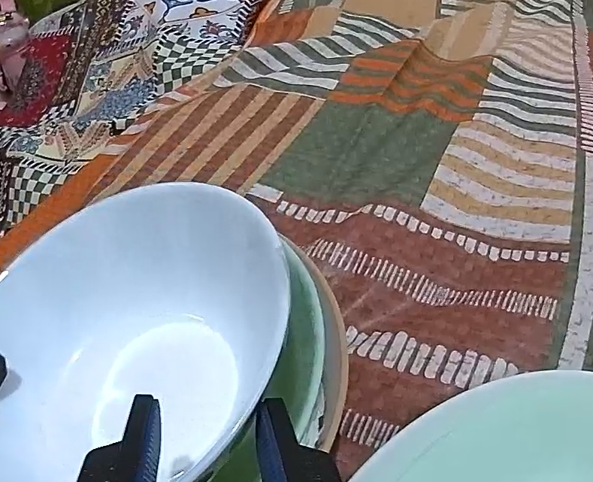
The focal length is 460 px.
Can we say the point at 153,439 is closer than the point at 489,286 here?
Yes

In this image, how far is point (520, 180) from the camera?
0.252 metres

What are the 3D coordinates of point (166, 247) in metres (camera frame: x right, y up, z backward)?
(-0.054, -0.002, -0.188)

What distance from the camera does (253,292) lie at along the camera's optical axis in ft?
0.527

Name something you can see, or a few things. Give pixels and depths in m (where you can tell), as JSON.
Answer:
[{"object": "orange patchwork quilt", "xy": [477, 163], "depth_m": 0.266}, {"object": "beige plate", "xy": [338, 359], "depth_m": 0.145}, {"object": "white bowl", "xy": [124, 344], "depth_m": 0.187}, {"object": "green bowl", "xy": [293, 344]}]

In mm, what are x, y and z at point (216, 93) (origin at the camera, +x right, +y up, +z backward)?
(-61, 122, -366)

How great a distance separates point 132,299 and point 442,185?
17.7cm

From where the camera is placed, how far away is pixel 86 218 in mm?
191

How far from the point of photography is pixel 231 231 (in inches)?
6.72

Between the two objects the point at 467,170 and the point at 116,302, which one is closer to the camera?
the point at 116,302

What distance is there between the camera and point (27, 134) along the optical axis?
546mm

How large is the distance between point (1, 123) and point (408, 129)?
2.399 feet

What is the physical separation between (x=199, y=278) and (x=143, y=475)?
4.19 inches

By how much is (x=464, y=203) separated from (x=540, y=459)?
144mm

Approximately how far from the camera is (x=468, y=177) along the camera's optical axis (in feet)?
0.850

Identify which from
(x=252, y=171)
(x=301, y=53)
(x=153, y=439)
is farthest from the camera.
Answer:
(x=301, y=53)

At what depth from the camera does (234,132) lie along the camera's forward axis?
33.3 centimetres

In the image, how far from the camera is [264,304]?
15.1cm
